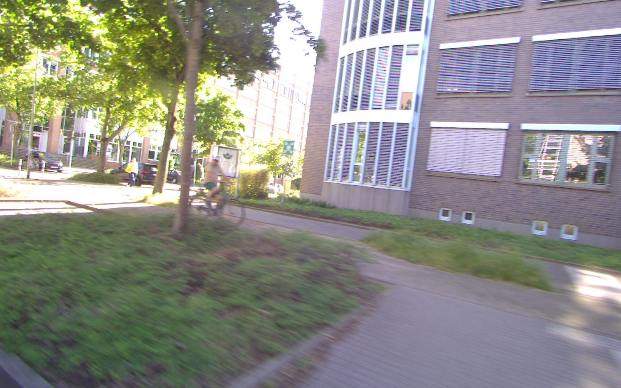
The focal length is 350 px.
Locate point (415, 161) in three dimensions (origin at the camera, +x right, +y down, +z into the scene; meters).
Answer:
(5.06, -1.50, 16.91)

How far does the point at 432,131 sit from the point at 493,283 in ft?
37.9

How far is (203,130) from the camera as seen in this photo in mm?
25406

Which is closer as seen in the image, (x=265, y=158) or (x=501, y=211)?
(x=501, y=211)

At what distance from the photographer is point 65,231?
468cm

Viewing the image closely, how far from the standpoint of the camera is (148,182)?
2260cm

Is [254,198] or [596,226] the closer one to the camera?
[596,226]

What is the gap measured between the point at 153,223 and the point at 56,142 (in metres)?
43.5

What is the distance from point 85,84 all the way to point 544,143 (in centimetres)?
2257

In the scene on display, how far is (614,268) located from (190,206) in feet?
33.1

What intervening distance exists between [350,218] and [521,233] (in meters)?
7.71

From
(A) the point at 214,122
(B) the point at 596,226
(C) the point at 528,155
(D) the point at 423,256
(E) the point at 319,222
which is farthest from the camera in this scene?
(A) the point at 214,122

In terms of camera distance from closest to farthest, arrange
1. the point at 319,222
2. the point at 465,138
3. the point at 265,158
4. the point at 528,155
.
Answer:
the point at 319,222
the point at 528,155
the point at 465,138
the point at 265,158

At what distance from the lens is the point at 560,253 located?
9375 millimetres

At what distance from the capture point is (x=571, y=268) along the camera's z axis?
27.7 feet

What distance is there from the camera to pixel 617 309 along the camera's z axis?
5.30 metres

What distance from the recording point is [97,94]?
1910 centimetres

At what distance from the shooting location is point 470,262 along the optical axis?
686 cm

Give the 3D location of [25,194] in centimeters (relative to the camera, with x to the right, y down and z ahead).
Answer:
(-822, 0, 1040)

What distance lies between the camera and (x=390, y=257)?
734 cm

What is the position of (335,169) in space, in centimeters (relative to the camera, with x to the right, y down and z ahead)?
(136, -125, 1874)

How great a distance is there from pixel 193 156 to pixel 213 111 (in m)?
23.1

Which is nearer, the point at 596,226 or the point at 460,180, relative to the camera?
the point at 596,226
